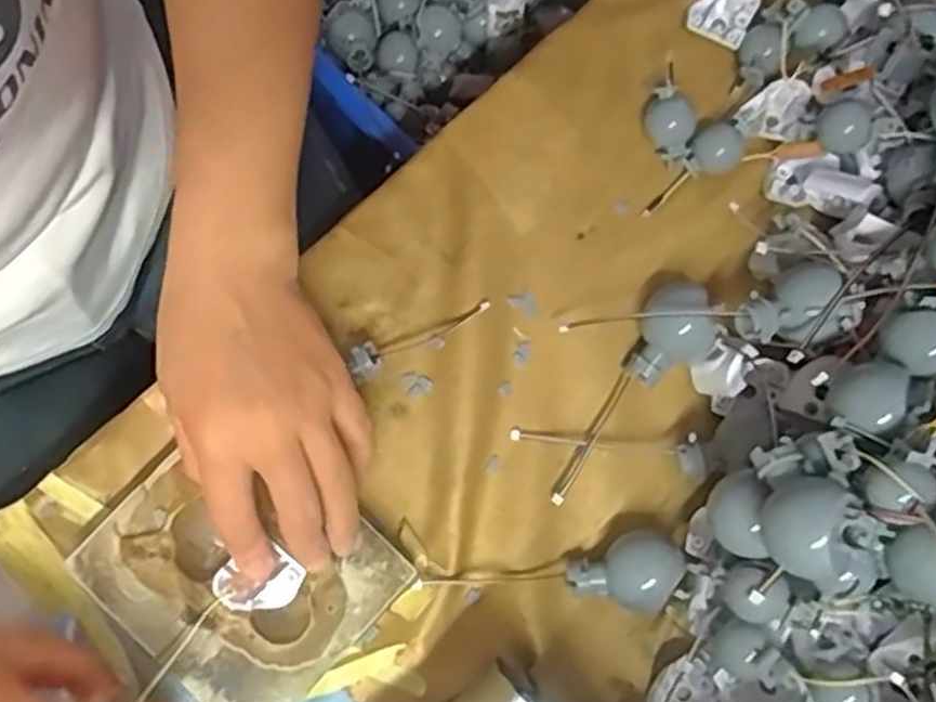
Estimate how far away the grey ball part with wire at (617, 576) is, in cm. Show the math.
Edges: (430, 571), (669, 602)
Real size ≈ 11.0 cm
Size in pixels = √((669 - 430)² + (602 - 571)²) = 241 px
Focal length ≈ 850 px
Depth = focal length · real size / size in pixels = 850 · 11.0 / 241 = 38.8 cm
